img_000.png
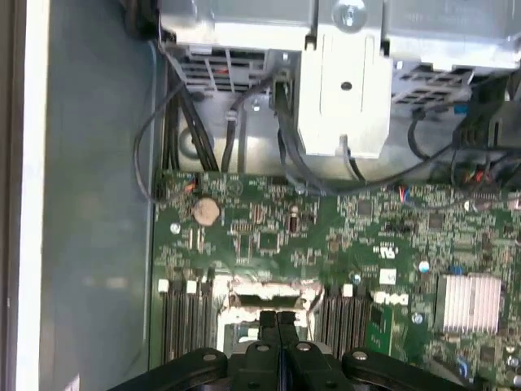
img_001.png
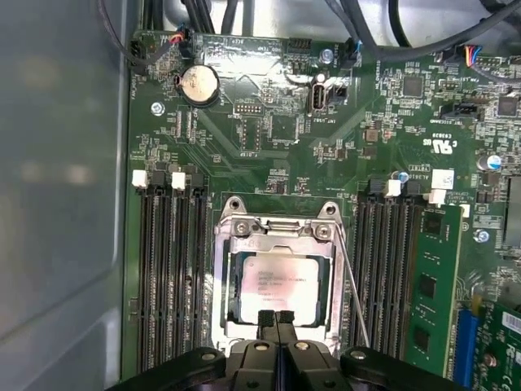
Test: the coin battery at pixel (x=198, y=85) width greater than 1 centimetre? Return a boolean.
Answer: True
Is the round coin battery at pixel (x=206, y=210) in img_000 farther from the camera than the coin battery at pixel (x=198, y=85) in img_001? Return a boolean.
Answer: True
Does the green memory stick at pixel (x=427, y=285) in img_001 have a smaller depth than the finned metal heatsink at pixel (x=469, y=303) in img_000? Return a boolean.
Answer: True
